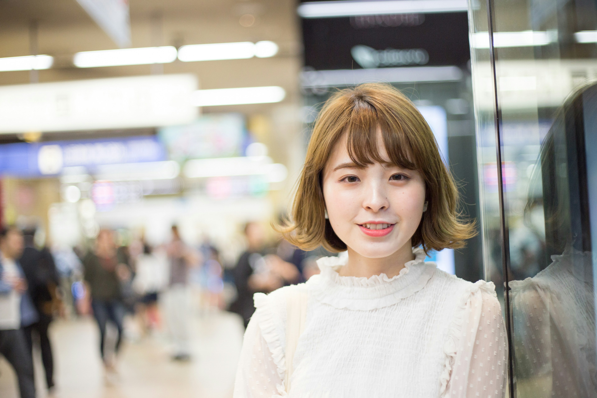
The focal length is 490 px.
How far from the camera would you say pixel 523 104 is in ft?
3.43

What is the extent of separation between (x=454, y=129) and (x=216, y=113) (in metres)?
5.28

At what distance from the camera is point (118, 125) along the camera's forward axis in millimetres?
3861

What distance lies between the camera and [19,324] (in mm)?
4586

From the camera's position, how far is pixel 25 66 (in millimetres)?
5473

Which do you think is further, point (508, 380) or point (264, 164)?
point (264, 164)

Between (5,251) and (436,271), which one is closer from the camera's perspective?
(436,271)

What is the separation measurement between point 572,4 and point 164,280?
8380mm

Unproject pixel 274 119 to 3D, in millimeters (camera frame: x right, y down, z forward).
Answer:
(-409, -1328, 8258)

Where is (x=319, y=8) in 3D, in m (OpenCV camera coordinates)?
(0.14, -1.33, 3.45)

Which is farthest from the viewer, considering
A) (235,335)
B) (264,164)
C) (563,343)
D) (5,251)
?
(264,164)

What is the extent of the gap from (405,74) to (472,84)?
217 cm

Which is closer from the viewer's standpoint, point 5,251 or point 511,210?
point 511,210

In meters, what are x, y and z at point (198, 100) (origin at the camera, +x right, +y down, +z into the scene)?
(-1.44, -1.43, 7.18)

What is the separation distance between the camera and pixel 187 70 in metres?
6.22

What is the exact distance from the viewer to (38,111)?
378 centimetres

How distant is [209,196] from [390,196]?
41.5 feet

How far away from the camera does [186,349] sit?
7137 millimetres

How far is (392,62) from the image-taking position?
341 centimetres

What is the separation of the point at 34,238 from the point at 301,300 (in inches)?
321

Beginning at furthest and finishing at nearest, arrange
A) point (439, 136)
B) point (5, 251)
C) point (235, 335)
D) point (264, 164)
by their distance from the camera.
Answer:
point (264, 164)
point (235, 335)
point (5, 251)
point (439, 136)

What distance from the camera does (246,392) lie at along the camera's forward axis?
3.63 feet

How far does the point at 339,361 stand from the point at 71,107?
11.5 ft
